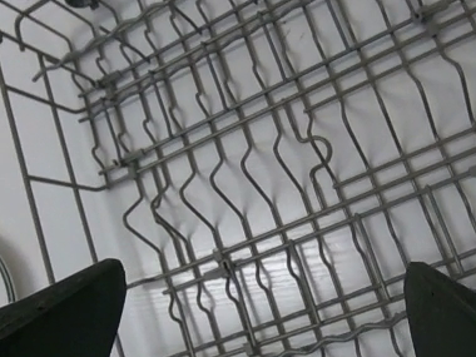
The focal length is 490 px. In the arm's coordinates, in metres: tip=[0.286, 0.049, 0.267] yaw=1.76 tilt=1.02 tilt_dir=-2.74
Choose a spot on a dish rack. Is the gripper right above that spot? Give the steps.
Dish rack: at (268, 109)
Spot straight below the gripper: (378, 267)
Offset right in the image ≈ -0.090 m
Offset up in the image ≈ 0.134 m
Image right, in the arm's axes = (cos(yaw), sin(yaw)) = (cos(1.76), sin(1.76)) = (-0.188, 0.982)
Image up, in the arm's axes = (-sin(yaw), cos(yaw)) = (-0.982, -0.188)
Move = offset right × image right + offset up × image up = -0.090 × (-0.188, 0.982) + 0.134 × (-0.982, -0.188) = (-0.115, -0.114) m
New position = tip + move = (0.286, 0.049) + (-0.115, -0.114) = (0.171, -0.065) m
Distance to move = √((-0.115)² + (-0.114)²) = 0.162 m
Lined up (within 0.02 m)? 0.162 ≥ 0.02, so no
